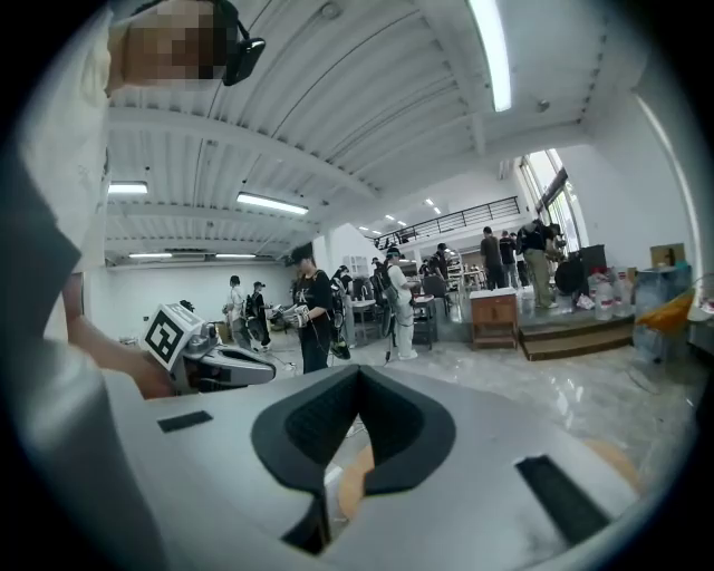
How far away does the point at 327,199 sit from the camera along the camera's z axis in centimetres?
337.2

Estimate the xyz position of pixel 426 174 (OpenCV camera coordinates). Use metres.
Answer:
(1.271, -1.913, 2.750)

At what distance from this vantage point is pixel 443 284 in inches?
130.04

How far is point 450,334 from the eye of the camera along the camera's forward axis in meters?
2.735

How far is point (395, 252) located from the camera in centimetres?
246.0

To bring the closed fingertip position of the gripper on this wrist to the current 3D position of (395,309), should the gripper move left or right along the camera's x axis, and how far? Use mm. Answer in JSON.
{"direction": "right", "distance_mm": 529}

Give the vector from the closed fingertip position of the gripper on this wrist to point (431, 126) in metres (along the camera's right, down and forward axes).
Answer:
(0.978, -2.068, 1.601)

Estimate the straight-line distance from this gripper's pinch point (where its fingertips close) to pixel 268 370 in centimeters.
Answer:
17.5

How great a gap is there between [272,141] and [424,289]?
364.3 centimetres

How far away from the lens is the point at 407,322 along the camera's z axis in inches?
91.04

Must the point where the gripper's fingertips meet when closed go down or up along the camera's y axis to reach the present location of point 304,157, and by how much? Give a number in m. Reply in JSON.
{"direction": "up", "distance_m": 1.649}

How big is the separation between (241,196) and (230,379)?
280.6 cm

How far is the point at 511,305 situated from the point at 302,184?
3787mm

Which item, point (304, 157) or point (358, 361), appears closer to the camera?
point (304, 157)

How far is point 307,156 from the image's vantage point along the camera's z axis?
197.2cm

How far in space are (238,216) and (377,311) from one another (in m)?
3.739

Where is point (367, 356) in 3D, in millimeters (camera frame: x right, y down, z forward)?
(154, 1377, 2754)

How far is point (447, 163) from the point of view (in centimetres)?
246.6

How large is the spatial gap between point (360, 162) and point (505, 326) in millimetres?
3421

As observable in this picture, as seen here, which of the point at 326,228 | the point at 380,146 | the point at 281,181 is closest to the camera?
the point at 380,146

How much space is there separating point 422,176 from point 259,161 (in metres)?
2.764

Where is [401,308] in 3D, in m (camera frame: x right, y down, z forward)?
(0.588, 0.438, 2.278)

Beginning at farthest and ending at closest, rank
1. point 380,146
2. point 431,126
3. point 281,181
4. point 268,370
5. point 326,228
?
point 326,228 > point 281,181 > point 380,146 > point 431,126 > point 268,370

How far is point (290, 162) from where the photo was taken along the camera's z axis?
1847 mm

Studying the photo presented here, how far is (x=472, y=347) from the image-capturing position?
2266 millimetres

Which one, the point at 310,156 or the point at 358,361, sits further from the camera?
the point at 358,361

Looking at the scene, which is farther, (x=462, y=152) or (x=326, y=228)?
(x=326, y=228)
